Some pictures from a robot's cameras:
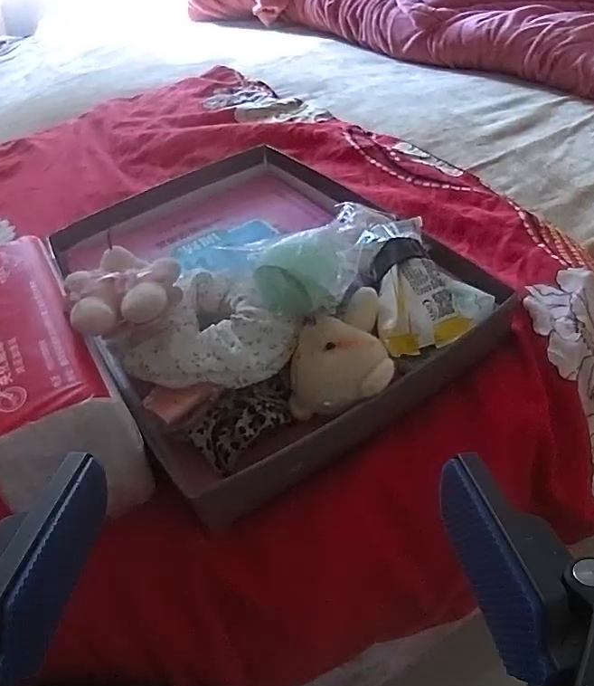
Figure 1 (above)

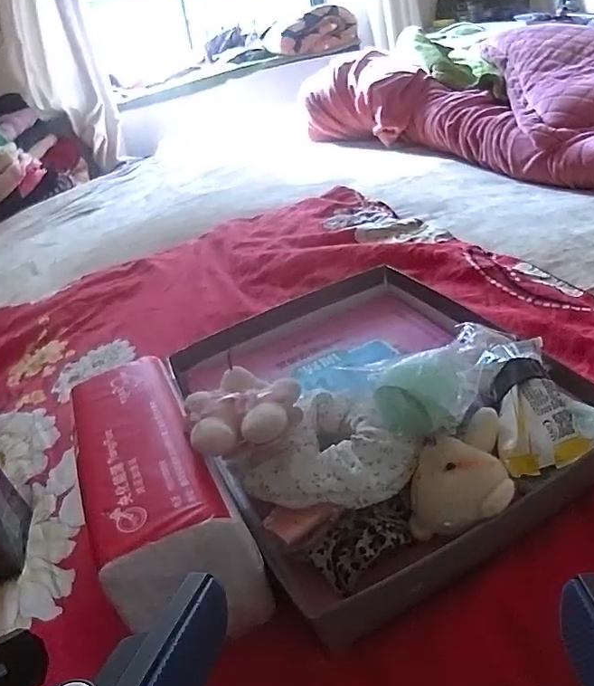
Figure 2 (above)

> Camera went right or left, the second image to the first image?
Right
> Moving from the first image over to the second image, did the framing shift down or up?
Up
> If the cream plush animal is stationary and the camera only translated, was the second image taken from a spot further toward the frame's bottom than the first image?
No
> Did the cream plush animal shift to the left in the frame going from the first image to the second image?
No
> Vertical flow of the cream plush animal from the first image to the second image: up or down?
Down
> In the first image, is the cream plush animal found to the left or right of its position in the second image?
Left
